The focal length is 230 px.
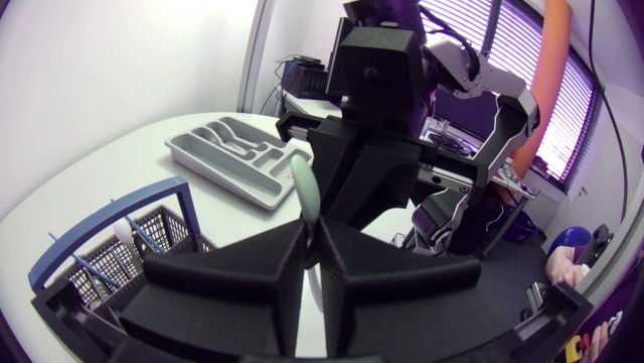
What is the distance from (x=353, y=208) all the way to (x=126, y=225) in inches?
11.54

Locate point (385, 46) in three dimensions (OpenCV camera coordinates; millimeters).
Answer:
(39, -62, 105)

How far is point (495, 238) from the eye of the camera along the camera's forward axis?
1.378 metres

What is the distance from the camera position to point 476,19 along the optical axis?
1530 mm

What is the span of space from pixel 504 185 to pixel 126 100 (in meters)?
2.051

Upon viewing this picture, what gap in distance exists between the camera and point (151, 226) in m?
0.264

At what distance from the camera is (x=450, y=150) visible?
130.4 cm

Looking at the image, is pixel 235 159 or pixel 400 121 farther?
pixel 235 159

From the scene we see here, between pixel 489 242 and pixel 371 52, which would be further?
pixel 489 242

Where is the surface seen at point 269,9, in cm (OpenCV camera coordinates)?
(-17.8, -63.3, 76.7)

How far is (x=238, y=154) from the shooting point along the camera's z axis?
0.630m

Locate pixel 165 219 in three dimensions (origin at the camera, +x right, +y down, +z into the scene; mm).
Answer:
(-217, 81, 279)

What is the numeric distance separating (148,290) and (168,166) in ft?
1.992

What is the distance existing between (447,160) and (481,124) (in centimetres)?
195.5

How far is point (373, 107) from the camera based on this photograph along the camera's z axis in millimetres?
138

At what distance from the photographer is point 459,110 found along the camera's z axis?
1513 mm

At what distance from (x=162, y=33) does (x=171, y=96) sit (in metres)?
0.272

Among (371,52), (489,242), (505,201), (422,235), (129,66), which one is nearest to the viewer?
(371,52)

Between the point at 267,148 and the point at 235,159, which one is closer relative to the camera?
the point at 235,159

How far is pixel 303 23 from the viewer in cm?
177.0

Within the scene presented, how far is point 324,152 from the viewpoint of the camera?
0.137 meters

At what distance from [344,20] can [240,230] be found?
1.133 meters

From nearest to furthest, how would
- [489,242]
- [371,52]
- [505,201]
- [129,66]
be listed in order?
[371,52]
[129,66]
[505,201]
[489,242]
